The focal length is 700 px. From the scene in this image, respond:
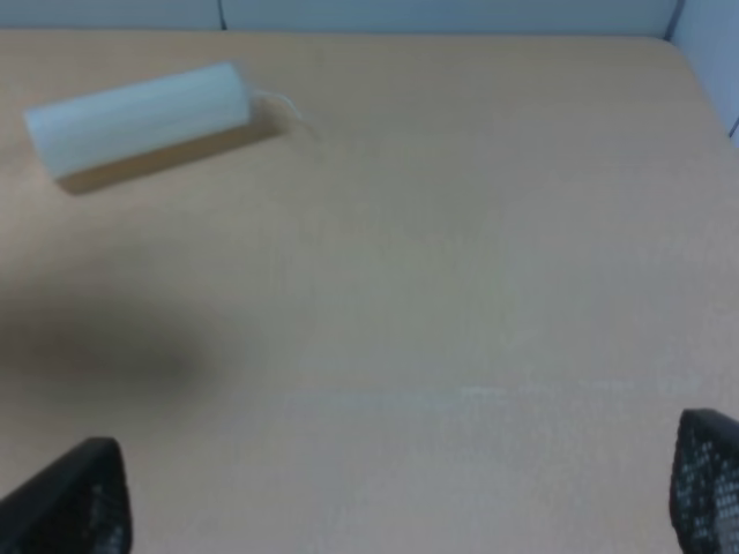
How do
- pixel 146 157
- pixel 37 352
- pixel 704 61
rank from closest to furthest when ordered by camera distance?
1. pixel 37 352
2. pixel 146 157
3. pixel 704 61

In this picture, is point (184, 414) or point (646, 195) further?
point (646, 195)

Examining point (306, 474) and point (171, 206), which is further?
point (171, 206)

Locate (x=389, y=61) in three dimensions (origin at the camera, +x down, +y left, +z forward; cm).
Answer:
(-19.0, -1.5, 62.0)

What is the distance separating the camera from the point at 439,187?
20.43 inches

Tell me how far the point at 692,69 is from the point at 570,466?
0.417 m

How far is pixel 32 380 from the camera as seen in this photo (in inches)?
15.49

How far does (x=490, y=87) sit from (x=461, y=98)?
0.031 m

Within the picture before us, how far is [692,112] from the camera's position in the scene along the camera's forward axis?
1.946ft

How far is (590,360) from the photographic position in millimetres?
426

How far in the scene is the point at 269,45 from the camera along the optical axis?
24.59 inches

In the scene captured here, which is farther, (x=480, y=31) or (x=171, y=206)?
(x=480, y=31)

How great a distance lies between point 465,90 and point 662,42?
0.206 m

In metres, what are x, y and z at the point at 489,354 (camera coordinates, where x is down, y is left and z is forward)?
(0.046, -0.070, 0.424)

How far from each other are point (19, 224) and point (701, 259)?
1.506ft

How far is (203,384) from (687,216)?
35.8 centimetres

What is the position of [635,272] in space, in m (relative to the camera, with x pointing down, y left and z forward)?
(-0.003, -0.176, 0.474)

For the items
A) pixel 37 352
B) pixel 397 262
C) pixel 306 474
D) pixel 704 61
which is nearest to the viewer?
pixel 306 474

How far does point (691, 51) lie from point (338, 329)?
0.428 m

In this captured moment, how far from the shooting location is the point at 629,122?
0.581m

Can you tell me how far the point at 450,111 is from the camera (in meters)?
0.578

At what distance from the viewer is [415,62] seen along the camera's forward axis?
0.621m

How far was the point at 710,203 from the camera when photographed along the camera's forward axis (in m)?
0.524
